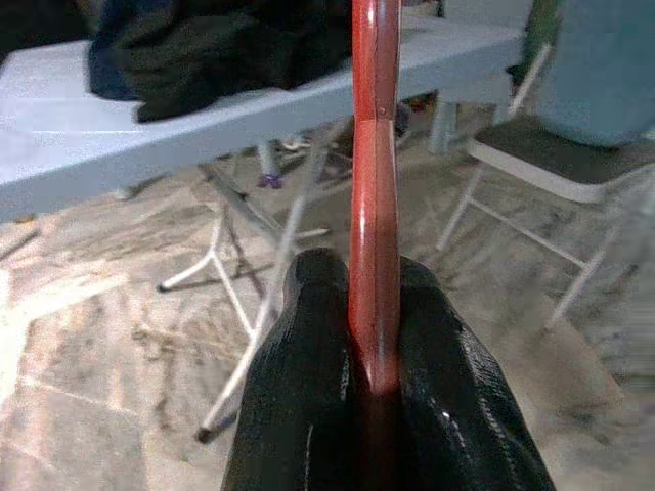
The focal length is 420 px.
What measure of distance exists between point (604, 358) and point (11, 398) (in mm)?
1497

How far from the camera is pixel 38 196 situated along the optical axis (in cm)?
41.7

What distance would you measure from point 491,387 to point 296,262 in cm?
4.9

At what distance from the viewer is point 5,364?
1152mm

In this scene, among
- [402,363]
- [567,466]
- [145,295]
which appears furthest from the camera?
[145,295]

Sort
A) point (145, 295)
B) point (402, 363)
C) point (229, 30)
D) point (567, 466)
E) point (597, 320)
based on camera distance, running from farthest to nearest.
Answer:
point (145, 295), point (597, 320), point (567, 466), point (229, 30), point (402, 363)

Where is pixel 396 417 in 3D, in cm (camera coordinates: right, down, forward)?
(1.0, 2.6, 6.3)

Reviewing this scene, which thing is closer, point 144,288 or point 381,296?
point 381,296

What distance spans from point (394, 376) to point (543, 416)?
40.28 inches

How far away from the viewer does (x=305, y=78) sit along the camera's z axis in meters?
0.503

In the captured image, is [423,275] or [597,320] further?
[597,320]

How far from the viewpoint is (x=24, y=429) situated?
99.8cm

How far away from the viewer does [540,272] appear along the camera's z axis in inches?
48.27

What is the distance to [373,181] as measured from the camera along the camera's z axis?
0.233 feet

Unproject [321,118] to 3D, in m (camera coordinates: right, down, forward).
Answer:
(-0.008, -0.155, 0.496)

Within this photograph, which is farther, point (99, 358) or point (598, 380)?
point (99, 358)

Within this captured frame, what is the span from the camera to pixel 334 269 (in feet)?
0.271

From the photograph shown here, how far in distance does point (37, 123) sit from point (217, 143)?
257 mm

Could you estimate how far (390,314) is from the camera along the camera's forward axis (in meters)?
0.066

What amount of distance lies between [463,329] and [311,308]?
2.5 centimetres

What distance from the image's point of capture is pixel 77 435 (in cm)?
97.2

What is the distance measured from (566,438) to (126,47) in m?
1.070

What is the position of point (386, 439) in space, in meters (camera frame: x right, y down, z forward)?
(0.009, 0.029, 0.063)
